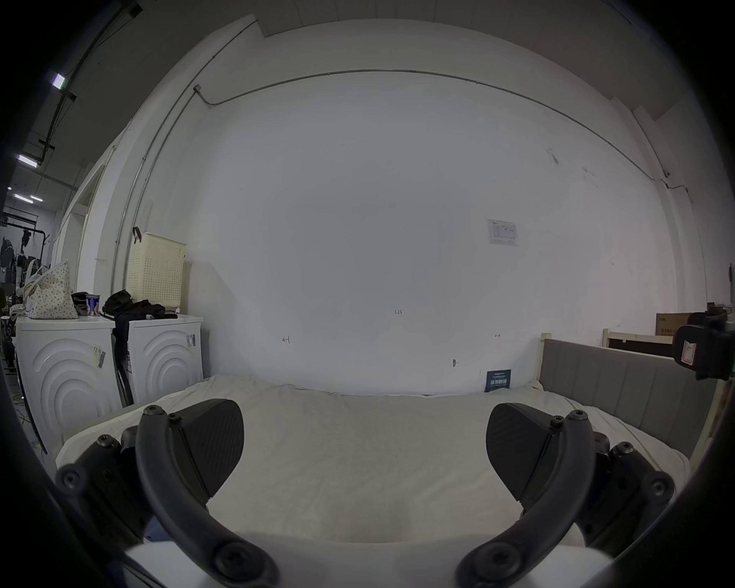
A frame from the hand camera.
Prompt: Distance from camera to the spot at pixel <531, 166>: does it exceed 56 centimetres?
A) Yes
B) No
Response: A) Yes

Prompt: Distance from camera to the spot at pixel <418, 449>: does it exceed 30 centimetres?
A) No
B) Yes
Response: B) Yes

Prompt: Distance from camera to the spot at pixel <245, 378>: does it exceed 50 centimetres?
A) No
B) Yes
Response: B) Yes

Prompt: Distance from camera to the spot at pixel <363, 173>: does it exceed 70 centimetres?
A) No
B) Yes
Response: B) Yes

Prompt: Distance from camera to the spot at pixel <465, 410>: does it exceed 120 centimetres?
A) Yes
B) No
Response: B) No

